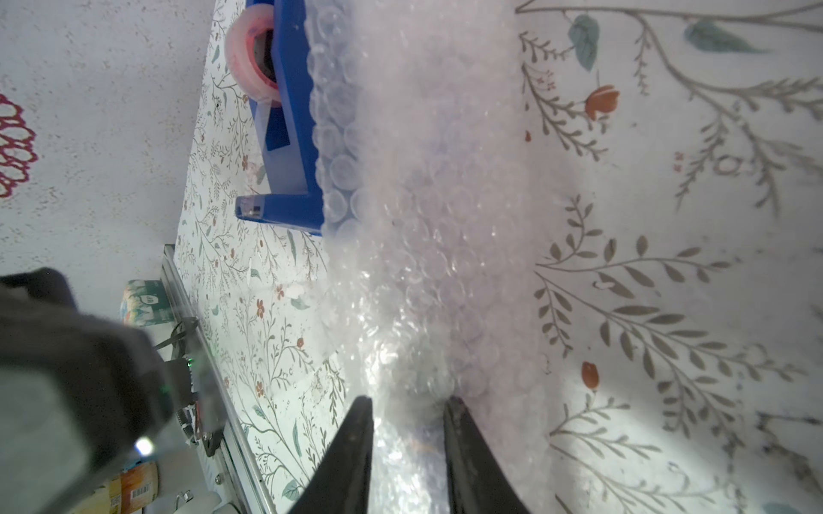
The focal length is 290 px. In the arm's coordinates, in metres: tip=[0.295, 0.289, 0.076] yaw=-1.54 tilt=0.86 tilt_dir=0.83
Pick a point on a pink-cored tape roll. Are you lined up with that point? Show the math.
Pink-cored tape roll: at (255, 20)
Where the gripper would land, going straight down: (415, 413)
Offset right in the picture ≈ -0.093 m
Offset up in the picture ≈ 0.172 m
Picture right, in the arm's axes = (cos(yaw), sin(yaw)) = (cos(-1.54), sin(-1.54)) = (0.031, -1.000)
Picture up, in the arm's axes = (-sin(yaw), cos(yaw)) = (1.000, 0.031)
Move = offset right × picture right + offset up × picture up = -0.093 × (0.031, -1.000) + 0.172 × (1.000, 0.031) = (0.169, 0.098) m
Goal = tip + move = (0.295, 0.289) + (0.169, 0.098) = (0.464, 0.387) m
Length of the move = √(0.169² + 0.098²) = 0.195 m
Lined up (within 0.02 m)? 0.195 ≥ 0.02, so no
